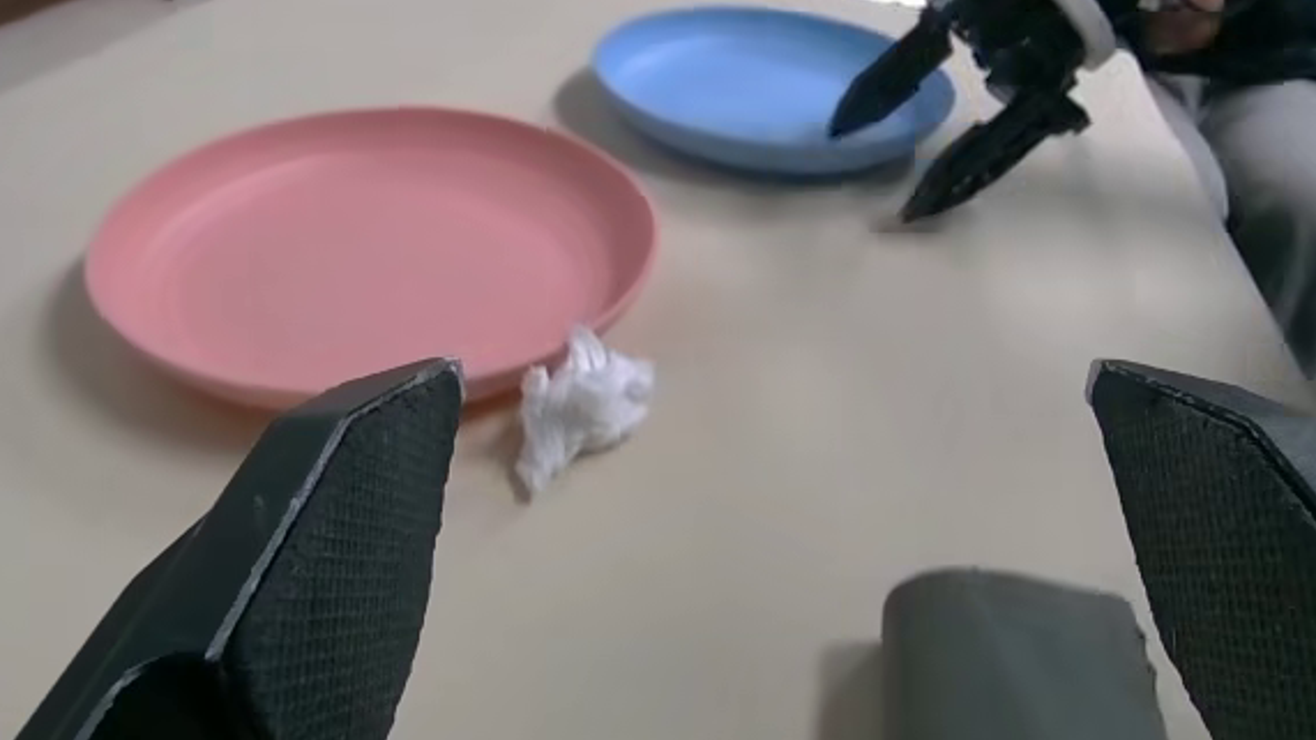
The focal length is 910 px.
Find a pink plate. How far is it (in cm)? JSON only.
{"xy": [316, 250], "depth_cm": 33.7}
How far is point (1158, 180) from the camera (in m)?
0.472
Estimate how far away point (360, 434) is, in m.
0.077
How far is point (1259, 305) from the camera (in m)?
0.382
